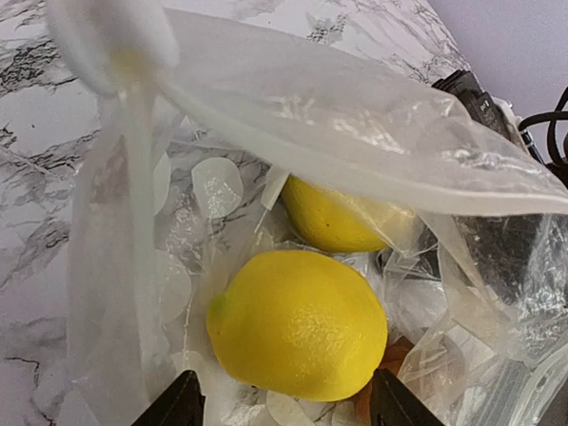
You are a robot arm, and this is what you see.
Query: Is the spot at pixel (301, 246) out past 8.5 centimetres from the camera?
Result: yep
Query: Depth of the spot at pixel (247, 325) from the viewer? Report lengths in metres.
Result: The spot at pixel (247, 325) is at a depth of 0.111 metres.
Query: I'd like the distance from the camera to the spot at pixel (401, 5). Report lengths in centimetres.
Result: The spot at pixel (401, 5) sits 40.6 centimetres from the camera.
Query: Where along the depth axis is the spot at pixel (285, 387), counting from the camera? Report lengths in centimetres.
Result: The distance between the lens and the spot at pixel (285, 387) is 10.8 centimetres.
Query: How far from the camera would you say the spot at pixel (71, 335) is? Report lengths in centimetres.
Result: From the viewpoint of this photo, the spot at pixel (71, 335) is 10.9 centimetres away.
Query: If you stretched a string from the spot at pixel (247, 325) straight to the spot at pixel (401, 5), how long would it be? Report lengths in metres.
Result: The distance from the spot at pixel (247, 325) to the spot at pixel (401, 5) is 0.509 metres.
